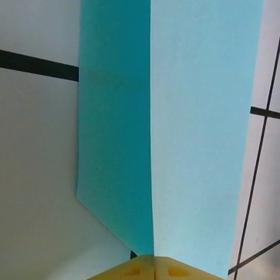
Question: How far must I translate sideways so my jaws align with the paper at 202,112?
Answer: 2.2 centimetres right

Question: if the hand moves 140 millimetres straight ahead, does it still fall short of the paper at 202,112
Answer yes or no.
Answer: No

